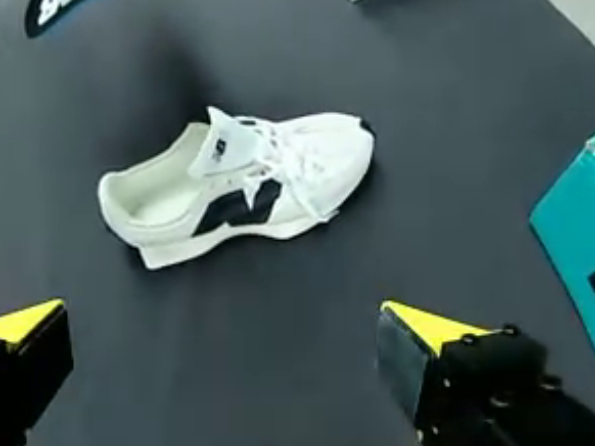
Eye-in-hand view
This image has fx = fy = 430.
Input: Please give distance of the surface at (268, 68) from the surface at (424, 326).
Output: 20.2 inches
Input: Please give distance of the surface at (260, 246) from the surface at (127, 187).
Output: 6.0 inches
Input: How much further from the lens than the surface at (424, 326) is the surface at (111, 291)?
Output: 14.1 inches
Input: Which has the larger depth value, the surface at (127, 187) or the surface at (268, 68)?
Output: the surface at (268, 68)
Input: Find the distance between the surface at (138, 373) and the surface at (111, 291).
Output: 4.0 inches
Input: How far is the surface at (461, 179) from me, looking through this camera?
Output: 18.3 inches
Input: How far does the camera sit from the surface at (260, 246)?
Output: 18.2 inches
